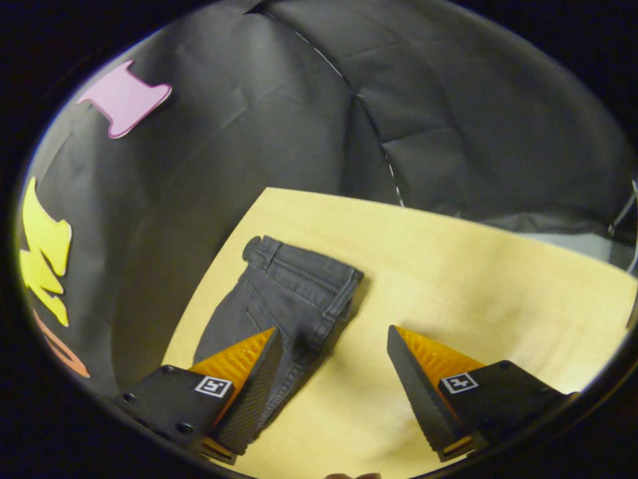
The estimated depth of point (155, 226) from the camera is 0.360 m.
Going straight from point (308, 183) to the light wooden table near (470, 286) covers 0.488 m.
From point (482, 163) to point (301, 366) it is 0.771 m.
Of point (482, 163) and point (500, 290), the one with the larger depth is point (482, 163).
